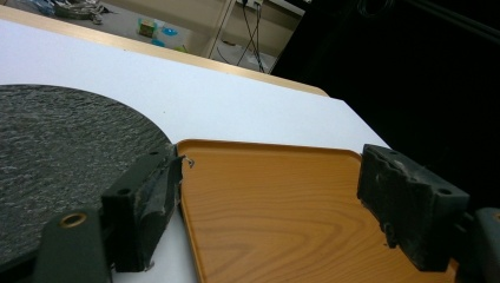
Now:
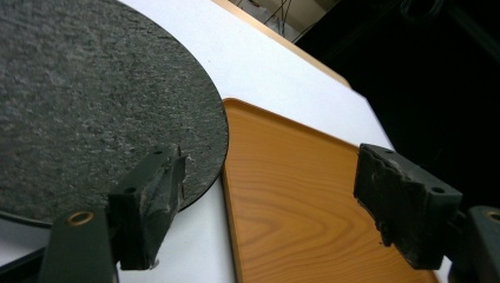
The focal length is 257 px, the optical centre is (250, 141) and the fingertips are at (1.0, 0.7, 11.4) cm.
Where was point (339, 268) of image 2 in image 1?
[327, 276]
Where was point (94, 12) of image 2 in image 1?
[42, 102]
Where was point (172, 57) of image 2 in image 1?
[121, 119]
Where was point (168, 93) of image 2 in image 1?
[119, 152]
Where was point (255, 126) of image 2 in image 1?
[216, 159]
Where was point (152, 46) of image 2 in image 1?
[101, 115]
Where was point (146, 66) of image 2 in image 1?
[97, 134]
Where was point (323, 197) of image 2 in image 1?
[302, 208]
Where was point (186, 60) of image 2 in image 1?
[134, 118]
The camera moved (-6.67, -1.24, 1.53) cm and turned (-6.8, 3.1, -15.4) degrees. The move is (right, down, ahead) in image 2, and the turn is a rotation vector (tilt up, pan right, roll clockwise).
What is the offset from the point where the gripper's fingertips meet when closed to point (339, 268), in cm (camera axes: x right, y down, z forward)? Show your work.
Same point in image 1: (327, 276)
Lens distortion: small
Without the rotation = (327, 276) rotated by (6.8, -3.1, 15.4) degrees = (276, 251)
Parallax in x = 276 − 339 = -63 px
Pixels from centre = 276 − 250 = 26 px
Depth = (focal length × move right − pixels from centre × move ahead) ÷ parallax = (257 × (-6.67) − 26 × 1.53) ÷ (-63) = (-1714.19 − 39.78) ÷ (-63) = -1753.97 ÷ (-63) = 27.8 cm
Right of the camera = (x − centre x) × depth ÷ focal length = (339 − 250) × 27.8 ÷ 257 = 9.6 cm
Down from the camera = (y − centre y) × depth ÷ focal length = (268 − 141) × 27.8 ÷ 257 = 13.7 cm
From the fingertips = (right, down, depth) − fingertips = (9.6, 13.7, 27.8) − (1.0, 0.7, 11.4) = (8.6, 13.0, 16.4) cm
Between the fingers? no
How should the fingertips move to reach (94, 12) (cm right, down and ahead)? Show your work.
Same point in image 1: (42, 102)
Lens distortion: small
Without the rotation = (42, 102) rotated by (6.8, -3.1, 15.4) degrees = (33, 6)
Parallax in x = 33 − 94 = -61 px
Pixels from centre = 33 − 250 = -217 px
Depth = (focal length × move right − pixels from centre × move ahead) ÷ parallax = (257 × (-6.67) − (-217) × 1.53) ÷ (-61) = (-1714.19 − (-332.01)) ÷ (-61) = -1382.18 ÷ (-61) = 22.7 cm
Right of the camera ≈ -13.9 cm
Down from the camera ≈ -11.6 cm
From the fingertips = (right, down, depth) − fingertips = (-13.9, -11.6, 22.7) − (1.0, 0.7, 11.4) = (-14.9, -12.3, 11.3) cm
Between the fingers? no
